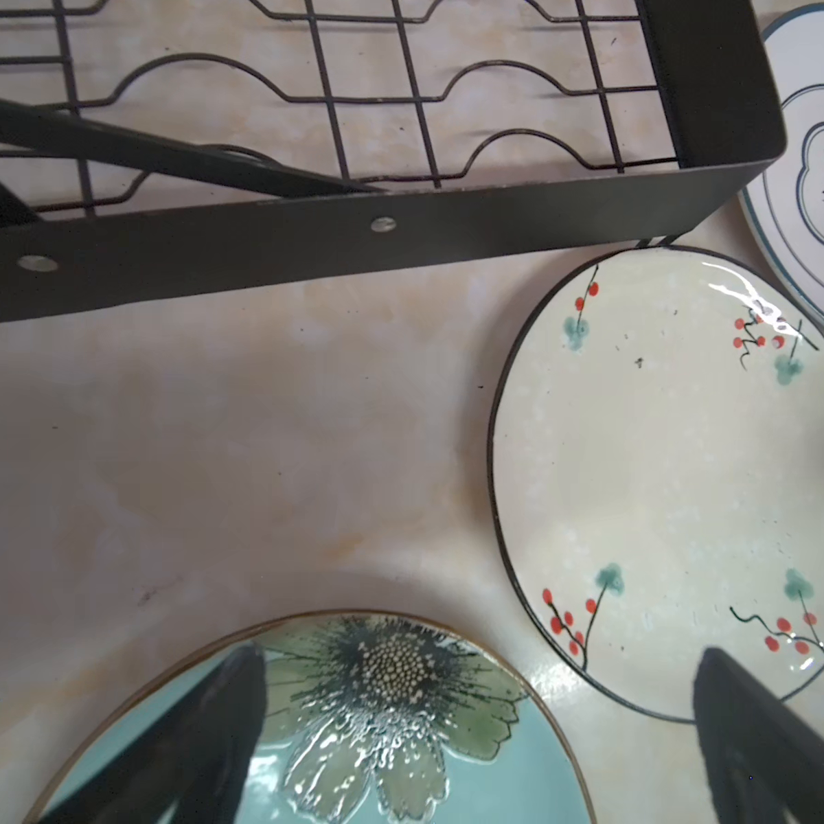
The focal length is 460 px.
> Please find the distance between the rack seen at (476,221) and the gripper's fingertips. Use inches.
The fingertips are 5.3 inches from the rack seen at (476,221).
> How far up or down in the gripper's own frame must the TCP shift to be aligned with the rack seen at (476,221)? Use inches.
The up/down offset of the rack seen at (476,221) from the tool axis, in the gripper's own frame, is 2.8 inches up.
